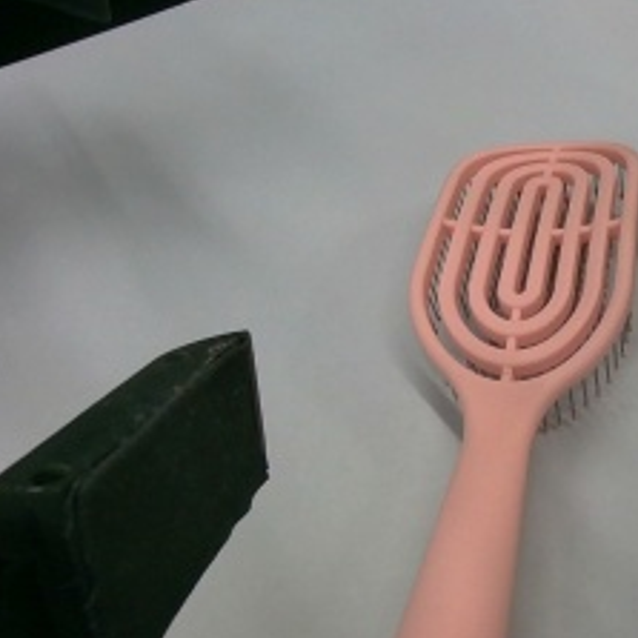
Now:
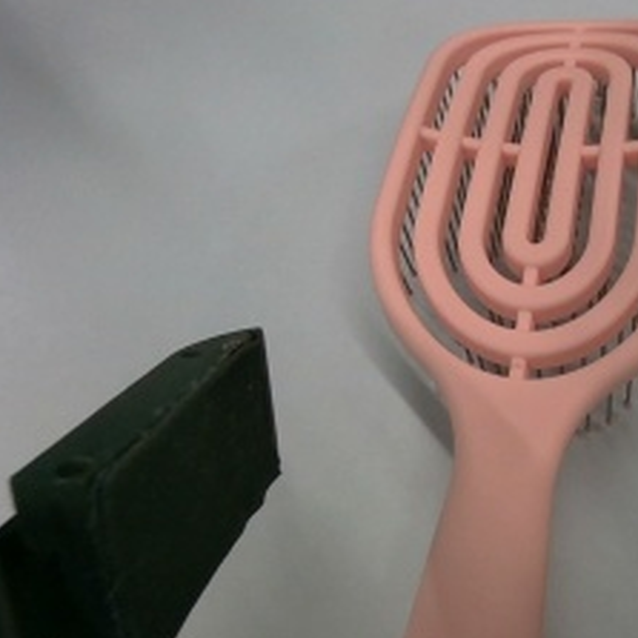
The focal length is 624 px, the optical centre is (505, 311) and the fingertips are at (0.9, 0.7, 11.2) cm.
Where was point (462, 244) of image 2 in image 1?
[470, 295]
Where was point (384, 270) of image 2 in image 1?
[418, 310]
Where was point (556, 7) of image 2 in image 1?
[543, 133]
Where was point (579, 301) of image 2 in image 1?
[548, 329]
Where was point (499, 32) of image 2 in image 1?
[500, 152]
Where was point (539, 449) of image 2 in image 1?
[520, 429]
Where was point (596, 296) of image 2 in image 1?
[559, 325]
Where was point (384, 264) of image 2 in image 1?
[418, 306]
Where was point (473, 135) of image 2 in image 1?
[479, 223]
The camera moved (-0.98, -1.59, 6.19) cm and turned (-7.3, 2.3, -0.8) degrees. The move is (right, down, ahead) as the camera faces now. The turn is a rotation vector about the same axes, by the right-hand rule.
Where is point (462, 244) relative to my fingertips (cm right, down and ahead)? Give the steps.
Match in image 1: (470, 295)
Lens distortion: small
Corrected for the turn = (470, 295) rotated by (7.3, -2.3, 0.8) degrees = (445, 214)
Parallax in y = 214 − 244 = -30 px
Pixels from centre = 214 − 311 = -97 px
Depth = (focal length × move down − pixels from centre × move ahead) / parallax = (624 × (-1.59) − (-97) × 6.19) / (-30) = (-992.16 − (-600.43)) / (-30) = -391.73 / (-30) = 13.1 cm
Right of the camera = (x − centre x) × depth / focal length = (462 − 505) × 13.1 / 624 = -0.9 cm
Down from the camera = (y − centre y) × depth / focal length = (244 − 311) × 13.1 / 624 = -1.4 cm
From the fingertips = (right, down, depth) − fingertips = (-0.9, -1.4, 13.1) − (0.9, 0.7, 11.2) = (-1.8, -2.1, 1.9) cm
Between the fingers? no
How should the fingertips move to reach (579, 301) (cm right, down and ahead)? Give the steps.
Match in image 1: (548, 329)
Lens distortion: small
Corrected for the turn = (548, 329) rotated by (7.3, -2.3, 0.8) degrees = (523, 250)
Parallax in x = 523 − 579 = -56 px
Pixels from centre = 523 − 505 = 18 px
Depth = (focal length × move right − pixels from centre × move ahead) / parallax = (624 × (-0.98) − 18 × 6.19) / (-56) = (-611.52 − 111.42) / (-56) = -722.94 / (-56) = 12.9 cm
Right of the camera = (x − centre x) × depth / focal length = (579 − 505) × 12.9 / 624 = 1.5 cm
Down from the camera = (y − centre y) × depth / focal length = (301 − 311) × 12.9 / 624 = -0.2 cm
From the fingertips = (right, down, depth) − fingertips = (1.5, -0.2, 12.9) − (0.9, 0.7, 11.2) = (0.6, -0.9, 1.7) cm
Between the fingers? no
